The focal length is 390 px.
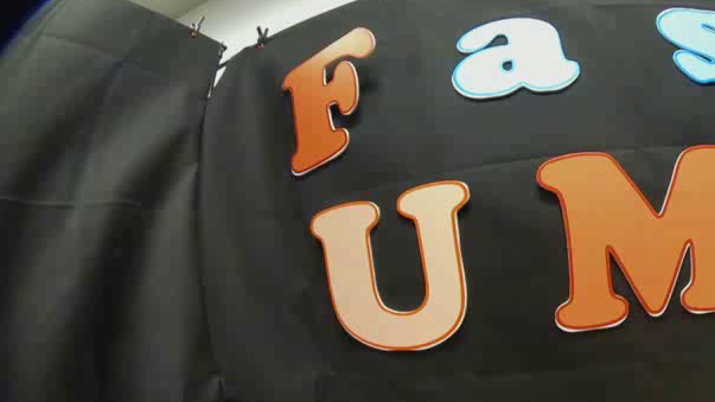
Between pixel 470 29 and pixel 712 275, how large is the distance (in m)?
0.697

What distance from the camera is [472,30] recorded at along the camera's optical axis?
69.0cm

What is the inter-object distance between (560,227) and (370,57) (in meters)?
0.596

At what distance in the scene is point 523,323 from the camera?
518mm

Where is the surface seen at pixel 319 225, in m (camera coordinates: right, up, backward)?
(-0.080, -0.056, -0.789)

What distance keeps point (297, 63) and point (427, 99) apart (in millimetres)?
437

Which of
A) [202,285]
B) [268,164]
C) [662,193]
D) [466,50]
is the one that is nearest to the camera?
[662,193]

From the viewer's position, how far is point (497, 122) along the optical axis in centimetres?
61.0

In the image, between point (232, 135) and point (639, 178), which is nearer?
point (639, 178)

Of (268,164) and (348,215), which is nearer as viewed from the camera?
(348,215)

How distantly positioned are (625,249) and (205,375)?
84.1 cm

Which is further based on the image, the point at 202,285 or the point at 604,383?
the point at 202,285

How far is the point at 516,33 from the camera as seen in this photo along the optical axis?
0.633 metres

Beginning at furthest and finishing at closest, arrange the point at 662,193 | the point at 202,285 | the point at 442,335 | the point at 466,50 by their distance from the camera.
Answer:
the point at 202,285 > the point at 466,50 > the point at 442,335 > the point at 662,193

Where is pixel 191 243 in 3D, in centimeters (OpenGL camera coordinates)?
(-39.2, -8.4, -81.3)

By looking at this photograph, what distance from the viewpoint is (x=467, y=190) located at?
61.3 centimetres

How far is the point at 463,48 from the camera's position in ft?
2.266

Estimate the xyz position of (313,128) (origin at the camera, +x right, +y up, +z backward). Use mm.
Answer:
(-109, 189, -858)

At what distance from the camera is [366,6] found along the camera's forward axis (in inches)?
34.85

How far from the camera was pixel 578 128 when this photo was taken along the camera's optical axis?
1.728 ft

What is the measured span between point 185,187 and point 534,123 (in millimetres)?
778

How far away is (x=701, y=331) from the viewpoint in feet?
1.162

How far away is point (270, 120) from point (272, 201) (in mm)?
250
